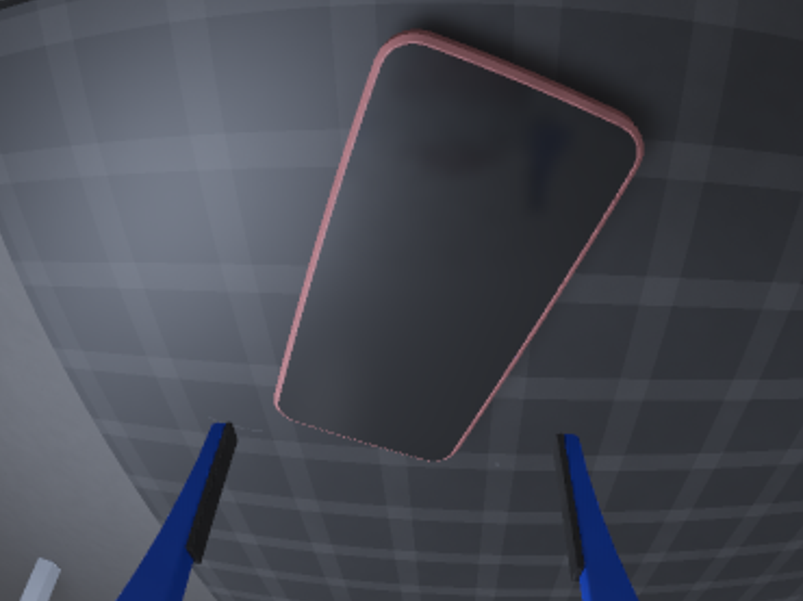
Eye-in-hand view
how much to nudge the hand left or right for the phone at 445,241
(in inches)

right by 0.5 inches

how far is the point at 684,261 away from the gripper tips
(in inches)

4.0 inches

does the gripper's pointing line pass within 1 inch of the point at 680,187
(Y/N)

N

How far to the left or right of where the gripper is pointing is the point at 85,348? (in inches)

left by 5.3 inches

